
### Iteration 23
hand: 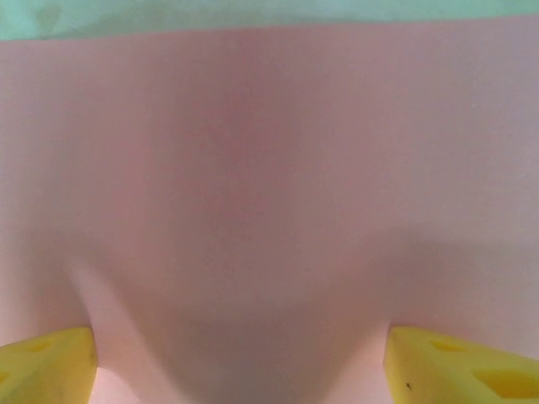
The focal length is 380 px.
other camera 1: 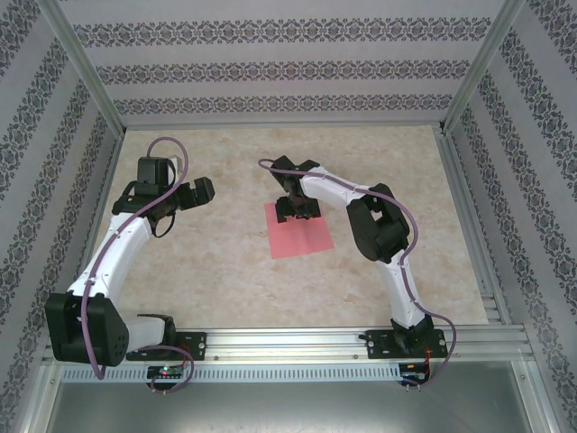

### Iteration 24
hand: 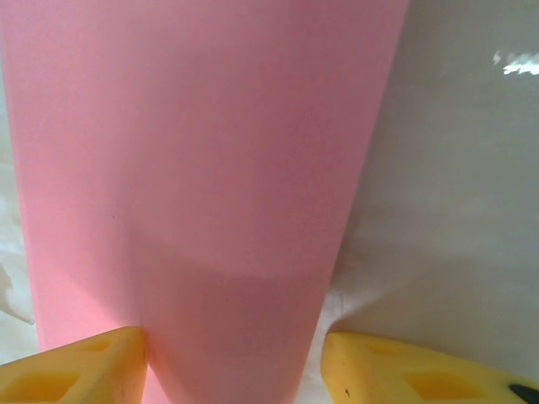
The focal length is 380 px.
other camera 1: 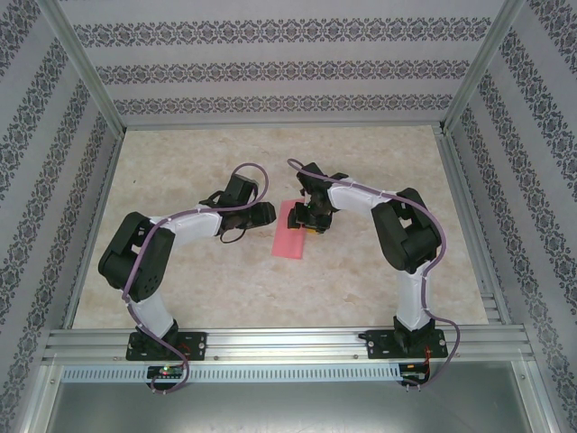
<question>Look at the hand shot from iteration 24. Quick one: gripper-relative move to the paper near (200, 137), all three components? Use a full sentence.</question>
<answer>To bring the fingertips to the paper near (200, 137), the gripper must move 8 mm left, 50 mm up and 5 mm forward.</answer>
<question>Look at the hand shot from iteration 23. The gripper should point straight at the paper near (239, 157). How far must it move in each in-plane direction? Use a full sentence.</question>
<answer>Along its own axes, the gripper should go toward the paper near (239, 157) by 1 mm left and 47 mm up.</answer>
